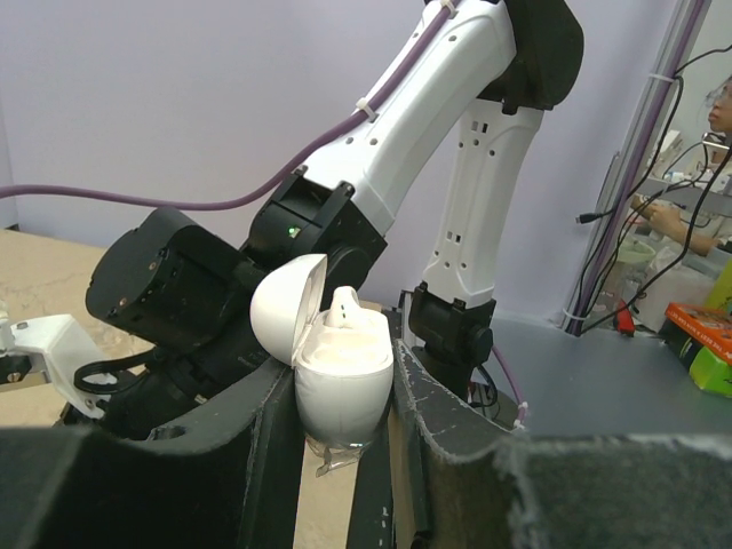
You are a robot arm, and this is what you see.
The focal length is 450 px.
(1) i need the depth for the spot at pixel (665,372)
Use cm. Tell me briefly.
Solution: From the viewpoint of this photo, the spot at pixel (665,372) is 70.1 cm away.
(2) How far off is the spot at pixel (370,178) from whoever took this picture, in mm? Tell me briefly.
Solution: The spot at pixel (370,178) has a depth from the camera of 286 mm.
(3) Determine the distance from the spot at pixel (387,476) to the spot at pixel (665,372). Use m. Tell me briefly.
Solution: The spot at pixel (387,476) and the spot at pixel (665,372) are 0.528 m apart.
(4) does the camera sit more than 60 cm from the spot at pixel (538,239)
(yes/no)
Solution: yes
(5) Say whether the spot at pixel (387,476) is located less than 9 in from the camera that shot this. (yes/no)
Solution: no
